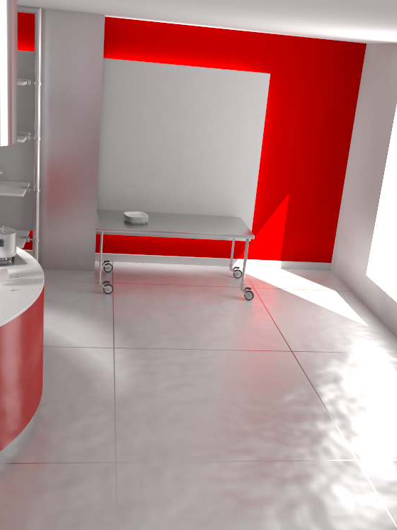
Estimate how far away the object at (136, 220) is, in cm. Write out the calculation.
Endpoints: (124, 219), (148, 220)
Actual size ≈ 24.2 cm
Size in the image = √((148 - 124)² + (220 - 219)²) = 24 px
Focal length ≈ 630 px
Distance from the camera = focal length × actual size / size in the image = 630 × 24.2 / 24 = 635.2 cm
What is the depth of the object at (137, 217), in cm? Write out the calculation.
Endpoints: (124, 216), (148, 217)
Actual size ≈ 24.3 cm
Size in the image = √((148 - 124)² + (217 - 216)²) = 24 px
Distance from the camera = focal length × actual size / size in the image = 630 × 24.3 / 24 = 637.9 cm
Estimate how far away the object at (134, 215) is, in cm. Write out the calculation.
Endpoints: (123, 212), (148, 216)
Actual size ≈ 25.0 cm
Size in the image = √((148 - 123)² + (216 - 212)²) = 25 px
Distance from the camera = focal length × actual size / size in the image = 630 × 25.0 / 25 = 630.0 cm
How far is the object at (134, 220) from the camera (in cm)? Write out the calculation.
Endpoints: (124, 220), (148, 220)
Actual size ≈ 23.9 cm
Size in the image = 148 - 124 = 24 px
Distance from the camera = focal length × actual size / size in the image = 630 × 23.9 / 24 = 627.4 cm
